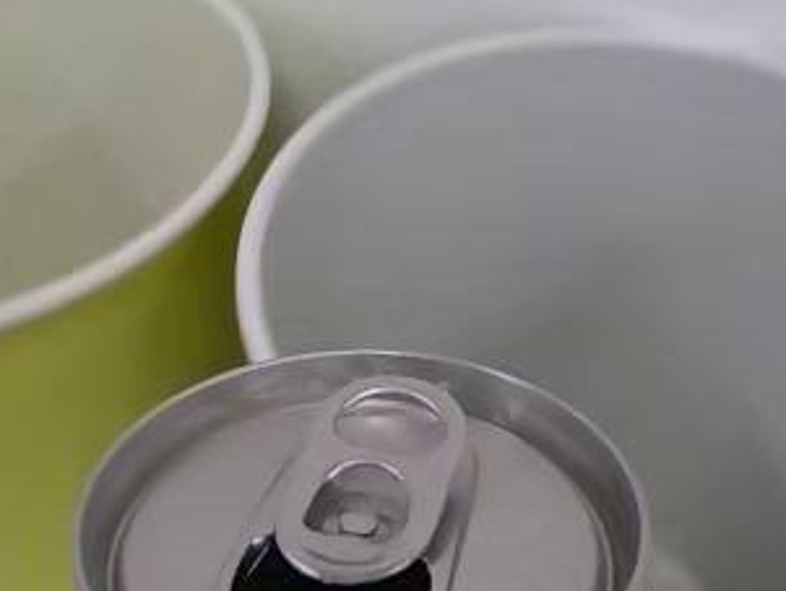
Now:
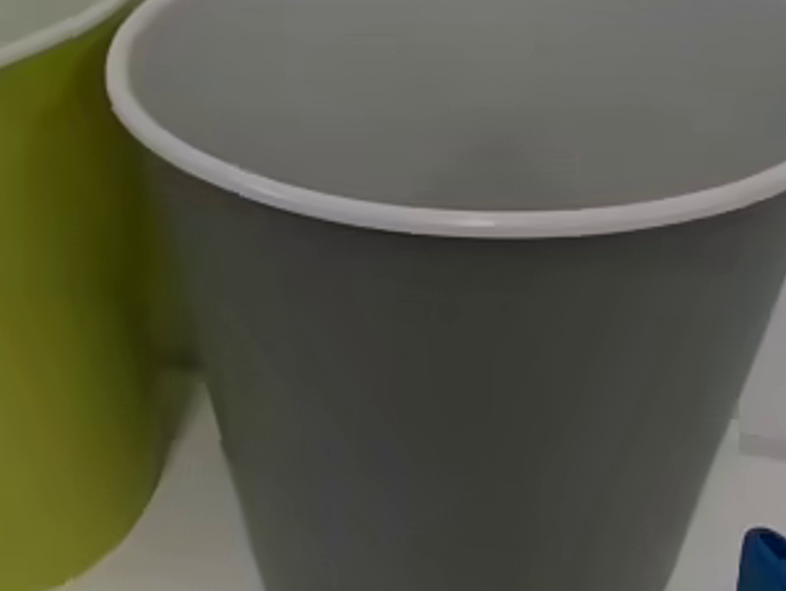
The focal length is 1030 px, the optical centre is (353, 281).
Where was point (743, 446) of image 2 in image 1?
out of view
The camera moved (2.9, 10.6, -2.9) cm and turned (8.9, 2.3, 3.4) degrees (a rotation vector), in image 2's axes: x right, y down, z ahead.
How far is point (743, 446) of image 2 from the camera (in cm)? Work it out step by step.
In image 1: out of view, so can't triangulate
Depth ≈ 47.0 cm
